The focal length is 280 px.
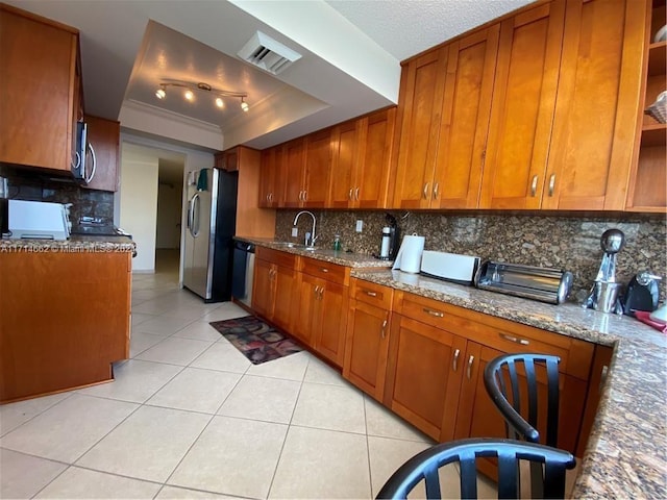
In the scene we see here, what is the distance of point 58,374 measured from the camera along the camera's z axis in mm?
1747

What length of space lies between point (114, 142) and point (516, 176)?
392 centimetres

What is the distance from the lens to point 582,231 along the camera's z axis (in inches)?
62.6

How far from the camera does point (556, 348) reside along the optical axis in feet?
3.77

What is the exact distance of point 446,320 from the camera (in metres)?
1.50

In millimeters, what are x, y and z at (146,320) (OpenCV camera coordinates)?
(-2002, 753, 3027)

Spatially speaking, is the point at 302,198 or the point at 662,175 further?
the point at 302,198

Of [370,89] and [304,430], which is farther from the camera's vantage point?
[370,89]

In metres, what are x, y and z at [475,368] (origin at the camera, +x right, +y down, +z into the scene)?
(0.69, 0.57, 1.37)

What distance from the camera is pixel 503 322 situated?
4.23 feet

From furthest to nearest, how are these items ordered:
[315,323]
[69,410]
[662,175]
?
[315,323] > [69,410] > [662,175]

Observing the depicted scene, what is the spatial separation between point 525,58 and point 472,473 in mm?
2000

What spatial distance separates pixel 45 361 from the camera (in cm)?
170

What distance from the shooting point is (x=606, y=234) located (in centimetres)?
141

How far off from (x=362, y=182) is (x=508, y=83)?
121 centimetres

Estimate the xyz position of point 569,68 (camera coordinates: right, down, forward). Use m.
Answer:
(1.20, -0.92, 1.44)

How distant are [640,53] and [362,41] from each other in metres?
1.44

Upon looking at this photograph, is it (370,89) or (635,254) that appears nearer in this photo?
(635,254)

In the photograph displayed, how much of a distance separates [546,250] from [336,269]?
1.38 m

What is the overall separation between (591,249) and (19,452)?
303 centimetres

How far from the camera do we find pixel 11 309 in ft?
5.20

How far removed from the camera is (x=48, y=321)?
168 cm

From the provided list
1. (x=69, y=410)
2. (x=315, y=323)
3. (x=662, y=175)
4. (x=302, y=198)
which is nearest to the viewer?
(x=662, y=175)
